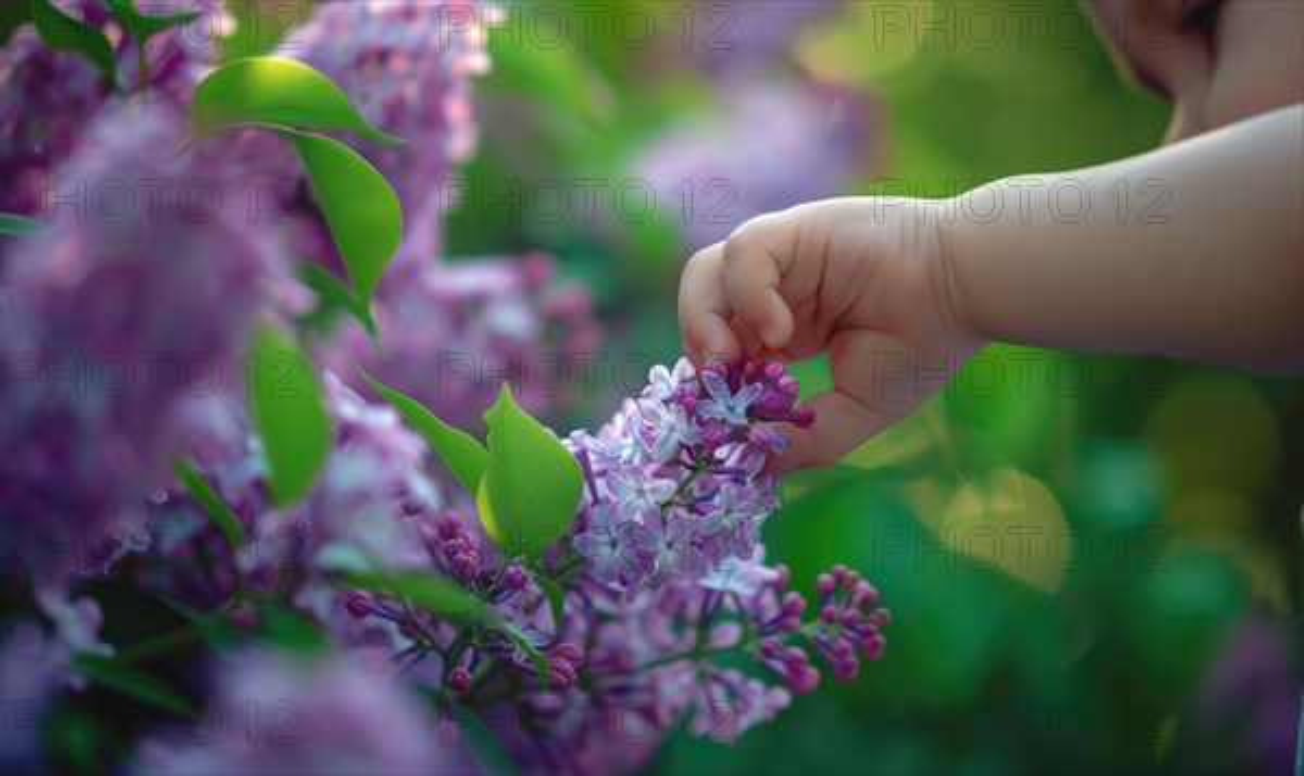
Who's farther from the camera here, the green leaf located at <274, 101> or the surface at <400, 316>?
surface at <400, 316>
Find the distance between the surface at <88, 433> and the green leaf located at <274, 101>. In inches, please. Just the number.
5
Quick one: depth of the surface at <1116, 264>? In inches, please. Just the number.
22
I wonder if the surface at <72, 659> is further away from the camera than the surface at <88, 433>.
yes
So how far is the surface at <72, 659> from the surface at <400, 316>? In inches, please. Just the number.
7
